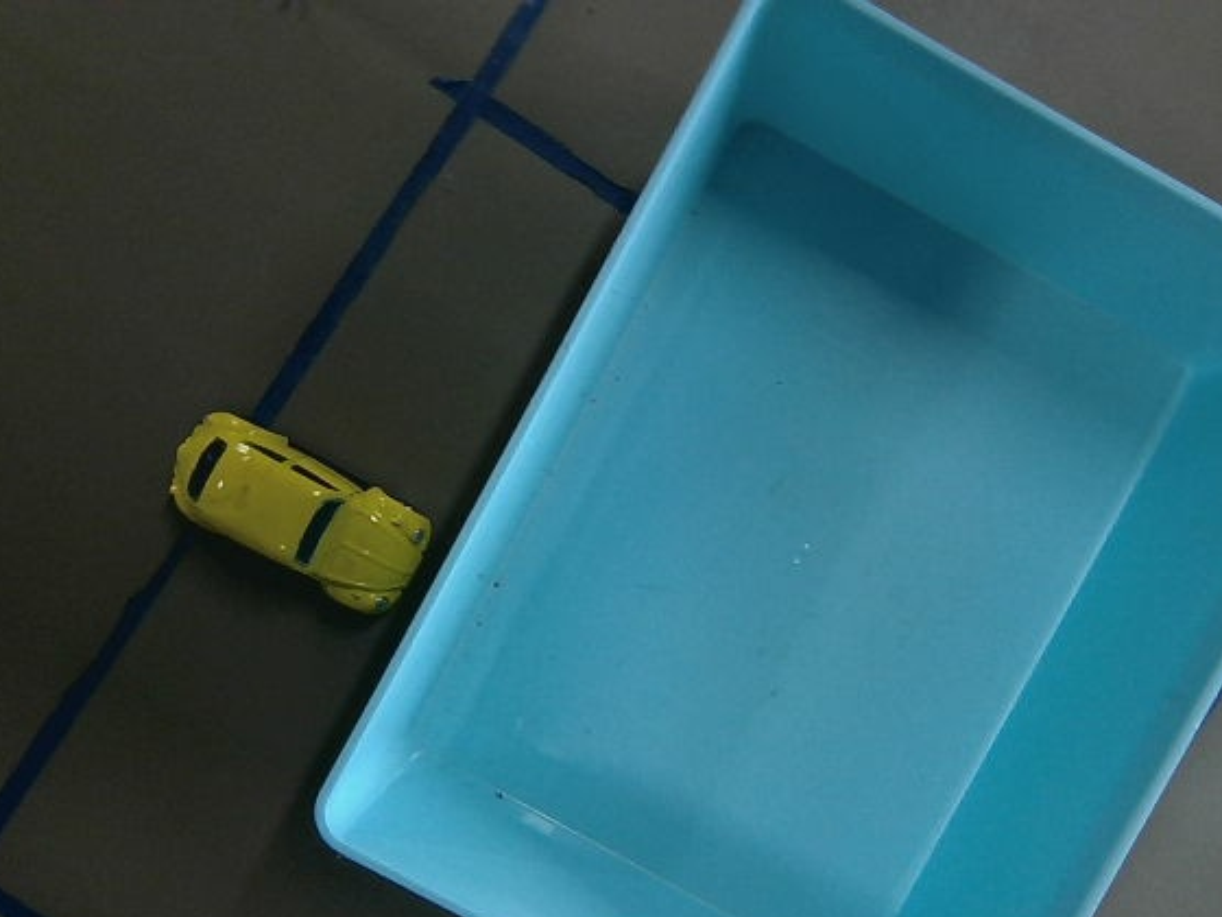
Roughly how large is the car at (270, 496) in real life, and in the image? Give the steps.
True span ≈ 10.6 cm
Edges: (179, 446), (412, 575)
Apparent span = √((412 - 179)² + (575 - 446)²) = 266 px
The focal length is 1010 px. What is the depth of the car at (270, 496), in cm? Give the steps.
Distance from the camera = focal length · true span / apparent span = 1010 · 10.6 / 266 = 40.2 cm
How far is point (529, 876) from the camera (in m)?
0.39
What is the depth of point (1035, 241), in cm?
40.8
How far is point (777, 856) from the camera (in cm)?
43.8
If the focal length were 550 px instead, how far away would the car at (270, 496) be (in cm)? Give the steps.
Distance from the camera = focal length · true span / apparent span = 550 · 10.6 / 266 = 21.9 cm
